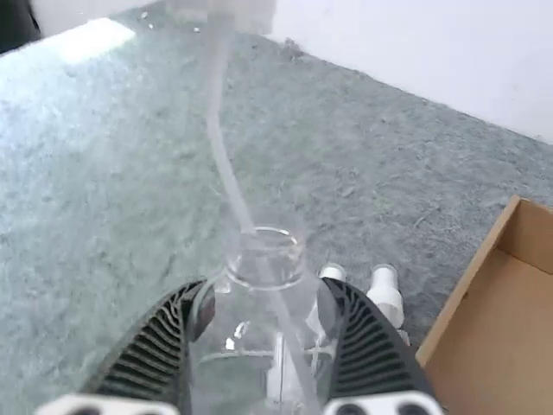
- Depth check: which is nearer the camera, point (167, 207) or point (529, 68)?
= point (167, 207)
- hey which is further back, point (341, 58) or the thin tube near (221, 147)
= point (341, 58)
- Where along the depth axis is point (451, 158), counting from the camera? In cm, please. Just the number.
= 43.7
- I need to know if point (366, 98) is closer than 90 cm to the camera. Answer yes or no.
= Yes
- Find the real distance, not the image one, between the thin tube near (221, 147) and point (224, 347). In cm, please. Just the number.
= 31.3
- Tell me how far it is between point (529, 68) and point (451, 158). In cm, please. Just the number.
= 15.2
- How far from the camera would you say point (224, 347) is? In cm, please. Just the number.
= 11.2
